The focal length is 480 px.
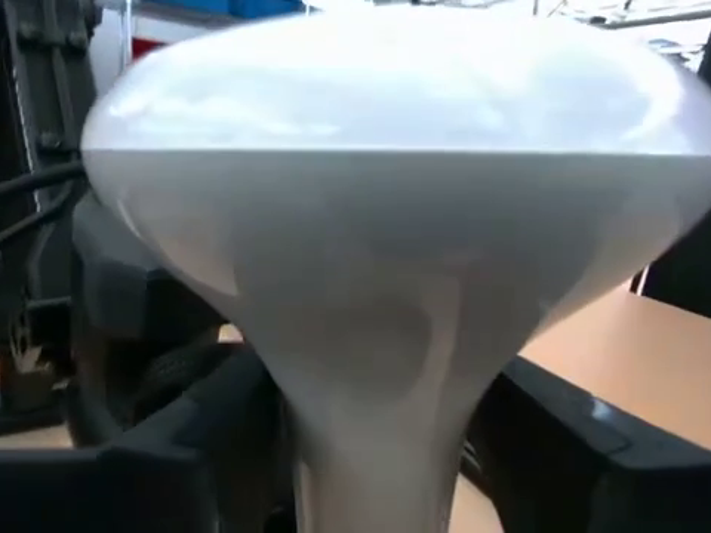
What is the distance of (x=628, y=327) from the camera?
895 mm

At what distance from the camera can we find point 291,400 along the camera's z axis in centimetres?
8.0

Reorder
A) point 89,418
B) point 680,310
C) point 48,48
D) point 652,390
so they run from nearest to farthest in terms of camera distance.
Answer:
point 89,418
point 48,48
point 652,390
point 680,310

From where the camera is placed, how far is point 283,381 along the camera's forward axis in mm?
76

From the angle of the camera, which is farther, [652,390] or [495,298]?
[652,390]

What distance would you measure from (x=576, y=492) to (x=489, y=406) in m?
0.025

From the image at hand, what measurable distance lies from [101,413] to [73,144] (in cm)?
14.5

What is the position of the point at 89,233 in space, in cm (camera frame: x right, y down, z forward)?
(-9.3, -1.2, 16.1)

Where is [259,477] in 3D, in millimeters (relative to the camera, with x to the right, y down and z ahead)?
(-16, 36, 79)

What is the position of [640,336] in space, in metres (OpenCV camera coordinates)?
(0.501, 0.124, 0.862)

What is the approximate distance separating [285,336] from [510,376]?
0.136 feet

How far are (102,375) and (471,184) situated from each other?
0.553 ft

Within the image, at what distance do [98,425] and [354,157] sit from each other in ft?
0.576

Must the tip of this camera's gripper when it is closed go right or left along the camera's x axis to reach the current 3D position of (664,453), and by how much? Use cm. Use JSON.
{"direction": "right", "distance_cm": 3.2}

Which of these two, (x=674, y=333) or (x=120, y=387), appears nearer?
(x=120, y=387)

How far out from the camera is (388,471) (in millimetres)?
82

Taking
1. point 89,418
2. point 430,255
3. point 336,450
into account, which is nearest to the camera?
point 430,255

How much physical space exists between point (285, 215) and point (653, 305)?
3.972ft

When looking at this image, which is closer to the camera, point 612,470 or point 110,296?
point 612,470

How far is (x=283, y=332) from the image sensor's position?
0.221 ft

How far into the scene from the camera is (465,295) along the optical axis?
61mm

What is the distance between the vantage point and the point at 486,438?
90 millimetres

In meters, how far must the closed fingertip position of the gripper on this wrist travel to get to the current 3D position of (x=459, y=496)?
0.393

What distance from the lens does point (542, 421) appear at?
0.072 m

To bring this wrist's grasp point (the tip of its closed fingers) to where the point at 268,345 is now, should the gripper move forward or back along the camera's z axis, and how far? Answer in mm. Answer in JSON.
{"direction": "back", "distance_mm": 39}

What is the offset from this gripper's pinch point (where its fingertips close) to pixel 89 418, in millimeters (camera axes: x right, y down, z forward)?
(-110, 41, 72)

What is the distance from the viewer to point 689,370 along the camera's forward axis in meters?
0.747
